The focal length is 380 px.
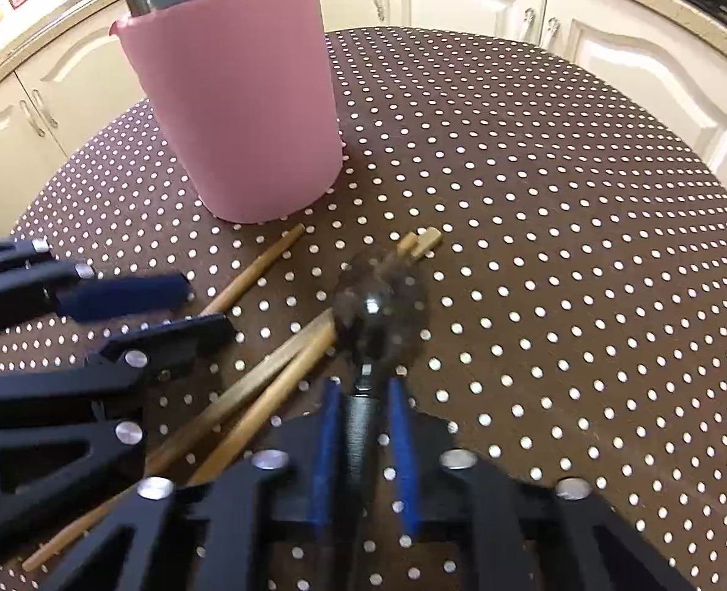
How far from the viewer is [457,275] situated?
0.150 metres

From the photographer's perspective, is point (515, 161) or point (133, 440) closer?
point (133, 440)

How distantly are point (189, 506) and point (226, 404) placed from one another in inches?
2.54

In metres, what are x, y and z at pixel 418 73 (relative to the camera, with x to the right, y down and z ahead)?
(0.039, -0.160, 0.234)

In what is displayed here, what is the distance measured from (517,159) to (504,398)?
0.128 m

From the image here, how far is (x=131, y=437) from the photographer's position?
0.071m

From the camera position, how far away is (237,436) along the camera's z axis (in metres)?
0.121

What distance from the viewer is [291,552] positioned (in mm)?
104

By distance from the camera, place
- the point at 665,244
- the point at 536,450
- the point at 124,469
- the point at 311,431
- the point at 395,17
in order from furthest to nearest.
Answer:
the point at 395,17 → the point at 665,244 → the point at 536,450 → the point at 311,431 → the point at 124,469

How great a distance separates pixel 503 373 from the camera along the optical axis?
0.424 feet

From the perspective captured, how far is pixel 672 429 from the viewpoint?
0.354 feet

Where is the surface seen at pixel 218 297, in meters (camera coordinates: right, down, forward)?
(-0.061, 0.001, 0.150)

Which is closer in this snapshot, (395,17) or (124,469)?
(124,469)

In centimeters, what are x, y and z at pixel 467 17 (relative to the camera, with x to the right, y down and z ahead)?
(19.7, -52.7, 54.8)

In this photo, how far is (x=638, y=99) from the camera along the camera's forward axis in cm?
39.1

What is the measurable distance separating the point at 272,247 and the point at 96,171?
18.8cm

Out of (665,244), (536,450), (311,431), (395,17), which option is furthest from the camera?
(395,17)

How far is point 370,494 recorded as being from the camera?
107 millimetres

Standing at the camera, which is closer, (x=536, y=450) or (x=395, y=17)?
(x=536, y=450)

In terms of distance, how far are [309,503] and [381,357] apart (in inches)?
2.48

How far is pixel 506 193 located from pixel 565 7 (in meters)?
0.500

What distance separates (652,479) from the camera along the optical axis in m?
0.100

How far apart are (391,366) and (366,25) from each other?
97.2 centimetres
